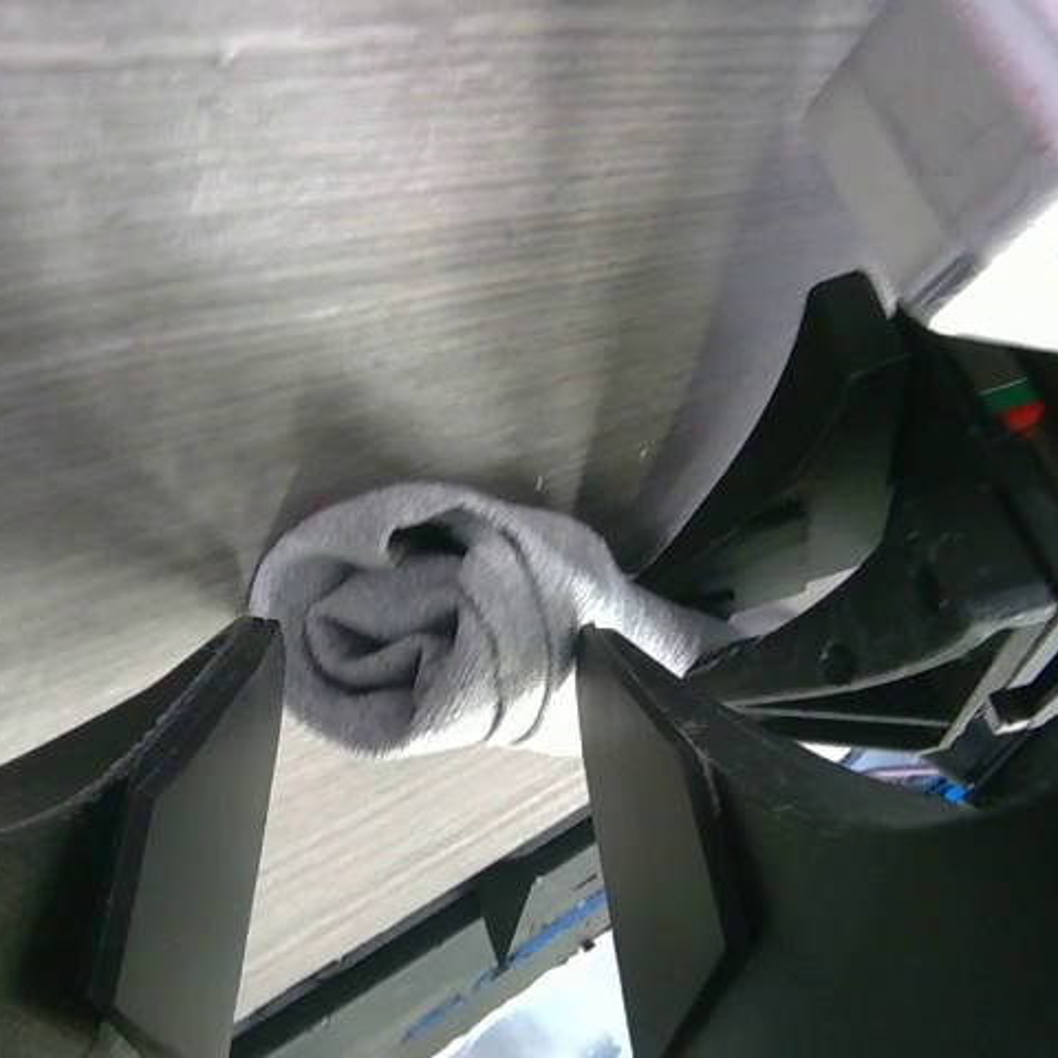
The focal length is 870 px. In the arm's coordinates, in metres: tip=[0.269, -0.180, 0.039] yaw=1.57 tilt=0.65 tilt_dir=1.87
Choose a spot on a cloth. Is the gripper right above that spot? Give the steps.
Cloth: pixel (433, 605)
Spot straight below the gripper: (352, 563)
Error right in the picture ≈ 0.011 m
Error up in the picture ≈ -0.008 m
Picture right, in the arm's axes = (cos(yaw), sin(yaw)) = (cos(1.57), sin(1.57)) = (0.001, 1.000)
Picture up, in the arm's axes = (-sin(yaw), cos(yaw)) = (-1.000, 0.001)
Move = error right × picture right + error up × picture up = 0.011 × (0.001, 1.000) + (-0.008) × (-1.000, 0.001) = (0.008, 0.011) m
Goal = tip + move = (0.269, -0.180) + (0.008, 0.011) = (0.277, -0.169) m
Length of the move = √(0.008² + 0.011²) = 0.014 m
Lined up (within 0.02 m)? 0.014 < 0.02, so yes
